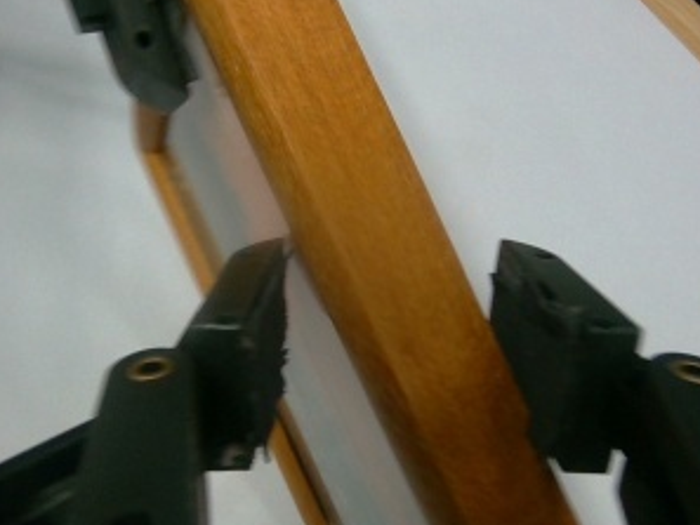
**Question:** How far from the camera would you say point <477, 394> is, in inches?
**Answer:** The camera sees point <477, 394> at a depth of 3.0 inches.

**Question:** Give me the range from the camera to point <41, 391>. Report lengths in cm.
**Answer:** The depth of point <41, 391> is 19.5 centimeters.

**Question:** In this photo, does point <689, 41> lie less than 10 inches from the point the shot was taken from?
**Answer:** Nope

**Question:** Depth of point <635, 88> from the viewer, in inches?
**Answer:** Measured from the camera, point <635, 88> is 13.6 inches away.

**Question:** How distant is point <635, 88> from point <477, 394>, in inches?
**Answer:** In the real scene, point <477, 394> and point <635, 88> are separated by 13.8 inches, point to point.

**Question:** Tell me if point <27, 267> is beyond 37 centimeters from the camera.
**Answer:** Nope

